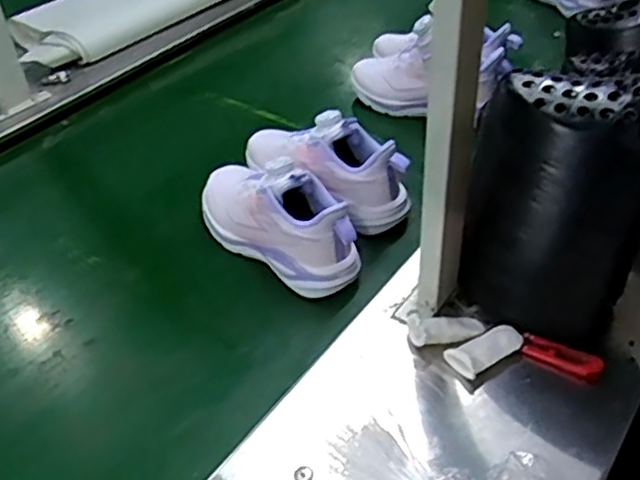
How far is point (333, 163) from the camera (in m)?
0.74
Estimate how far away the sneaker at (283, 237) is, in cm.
69.4
